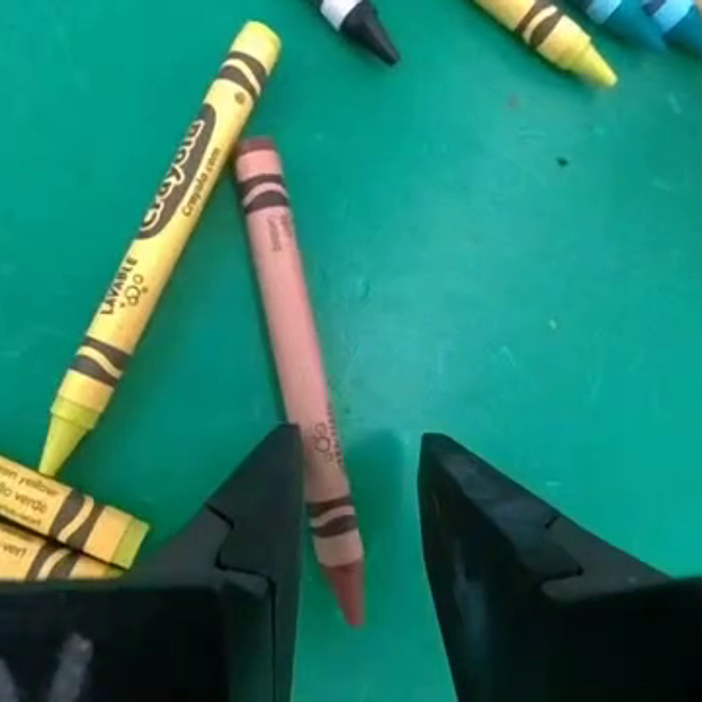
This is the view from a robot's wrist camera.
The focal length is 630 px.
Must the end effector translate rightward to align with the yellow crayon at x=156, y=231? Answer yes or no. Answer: No.
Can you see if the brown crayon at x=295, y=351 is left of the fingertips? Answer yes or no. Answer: Yes.
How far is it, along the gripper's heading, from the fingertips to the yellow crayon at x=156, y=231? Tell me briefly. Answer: The yellow crayon at x=156, y=231: 1.7 centimeters.
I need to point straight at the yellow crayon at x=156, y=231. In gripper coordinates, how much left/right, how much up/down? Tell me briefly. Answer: It's 3.7 centimeters to the left and 3.7 centimeters up.
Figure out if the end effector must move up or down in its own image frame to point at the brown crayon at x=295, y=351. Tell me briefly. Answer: Camera frame says up.
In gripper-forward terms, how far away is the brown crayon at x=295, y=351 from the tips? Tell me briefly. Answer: The brown crayon at x=295, y=351: 1.3 centimeters.
